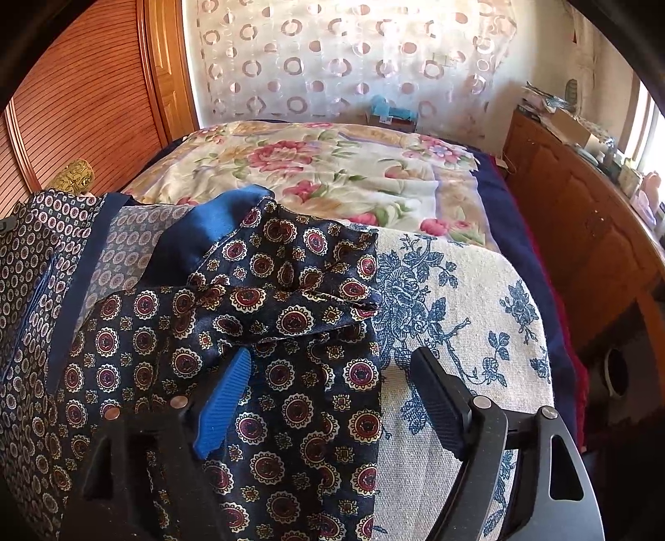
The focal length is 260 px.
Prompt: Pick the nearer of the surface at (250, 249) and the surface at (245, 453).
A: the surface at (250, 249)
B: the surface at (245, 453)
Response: B

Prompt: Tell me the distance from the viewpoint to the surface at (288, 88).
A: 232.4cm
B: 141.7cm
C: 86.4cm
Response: B

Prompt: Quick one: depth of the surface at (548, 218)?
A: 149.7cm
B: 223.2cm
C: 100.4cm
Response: C

